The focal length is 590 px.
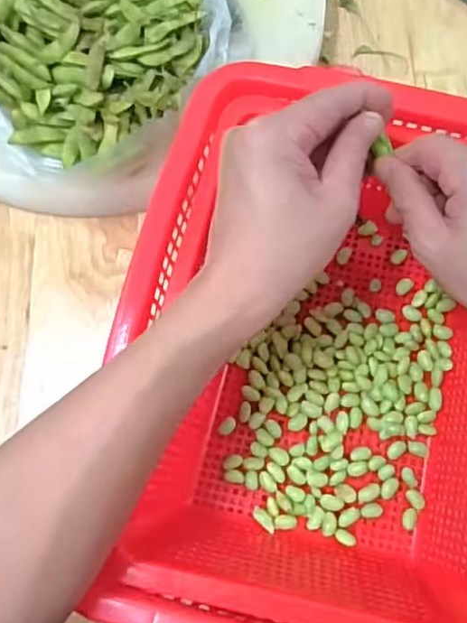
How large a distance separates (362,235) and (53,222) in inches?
9.47

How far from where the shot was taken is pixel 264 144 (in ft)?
0.965

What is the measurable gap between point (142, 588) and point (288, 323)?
18.8 centimetres

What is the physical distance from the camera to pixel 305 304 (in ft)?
1.414

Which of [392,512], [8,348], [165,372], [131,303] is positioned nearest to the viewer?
[165,372]

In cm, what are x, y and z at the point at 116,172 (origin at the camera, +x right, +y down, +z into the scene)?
(-8.1, -9.9, 42.6)

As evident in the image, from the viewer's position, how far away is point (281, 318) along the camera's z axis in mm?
420

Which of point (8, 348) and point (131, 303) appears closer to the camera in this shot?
point (131, 303)

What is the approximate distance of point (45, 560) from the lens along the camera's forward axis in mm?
266

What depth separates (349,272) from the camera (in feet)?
1.433

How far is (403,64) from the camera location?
1.610ft

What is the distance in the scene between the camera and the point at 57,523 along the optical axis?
0.879ft

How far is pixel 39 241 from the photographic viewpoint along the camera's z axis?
18.66 inches

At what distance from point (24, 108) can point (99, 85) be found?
0.200 ft

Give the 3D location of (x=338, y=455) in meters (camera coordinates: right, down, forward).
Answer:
(0.072, 0.097, 0.396)

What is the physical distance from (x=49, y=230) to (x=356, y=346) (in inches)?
9.96

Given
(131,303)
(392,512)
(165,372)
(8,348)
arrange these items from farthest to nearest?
(8,348)
(392,512)
(131,303)
(165,372)

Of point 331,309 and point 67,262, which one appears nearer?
point 331,309

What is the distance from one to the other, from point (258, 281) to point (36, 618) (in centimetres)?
17.7

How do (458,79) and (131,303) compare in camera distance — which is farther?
(458,79)

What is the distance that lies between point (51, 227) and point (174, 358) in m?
0.238

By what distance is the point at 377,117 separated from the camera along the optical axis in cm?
32.5

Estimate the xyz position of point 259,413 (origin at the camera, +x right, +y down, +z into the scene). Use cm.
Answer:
(1.9, 7.0, 41.0)
